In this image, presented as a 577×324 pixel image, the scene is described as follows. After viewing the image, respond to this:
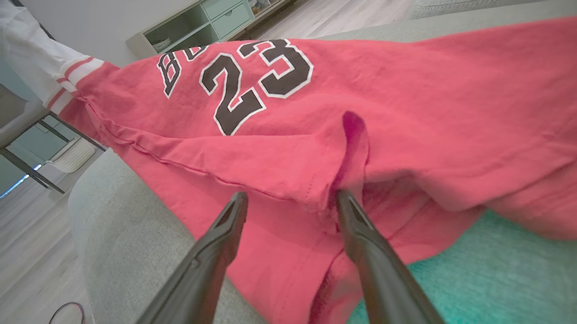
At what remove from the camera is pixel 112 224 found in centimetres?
23.1

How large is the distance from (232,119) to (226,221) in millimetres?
110

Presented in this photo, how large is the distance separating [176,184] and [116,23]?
2.210 meters

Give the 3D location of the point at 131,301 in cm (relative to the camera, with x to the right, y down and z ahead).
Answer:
(-11.3, 8.8, 15.6)

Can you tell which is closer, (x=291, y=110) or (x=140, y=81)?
(x=291, y=110)

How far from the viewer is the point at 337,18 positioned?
1701 millimetres

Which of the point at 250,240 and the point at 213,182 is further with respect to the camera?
the point at 213,182

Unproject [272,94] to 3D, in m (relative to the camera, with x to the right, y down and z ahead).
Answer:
(-0.012, -0.065, 0.167)

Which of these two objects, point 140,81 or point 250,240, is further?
point 140,81

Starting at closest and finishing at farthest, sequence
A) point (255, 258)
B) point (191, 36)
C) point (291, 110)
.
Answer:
point (255, 258) < point (291, 110) < point (191, 36)

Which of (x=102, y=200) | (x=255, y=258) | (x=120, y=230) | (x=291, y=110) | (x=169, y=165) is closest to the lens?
(x=255, y=258)

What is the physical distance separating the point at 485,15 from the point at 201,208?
1.018ft

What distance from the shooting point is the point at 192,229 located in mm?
150

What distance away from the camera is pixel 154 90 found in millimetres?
211

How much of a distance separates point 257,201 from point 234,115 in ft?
0.256

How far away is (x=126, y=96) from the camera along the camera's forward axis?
217 mm

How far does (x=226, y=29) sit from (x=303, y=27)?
66.3 centimetres

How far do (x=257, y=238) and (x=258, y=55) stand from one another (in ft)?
0.483

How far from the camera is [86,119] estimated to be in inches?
8.86

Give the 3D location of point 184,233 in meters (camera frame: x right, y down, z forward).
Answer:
(-0.079, 0.041, 0.167)

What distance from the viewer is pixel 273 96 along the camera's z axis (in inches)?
6.57

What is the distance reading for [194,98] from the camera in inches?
7.74

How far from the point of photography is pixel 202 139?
6.76 inches
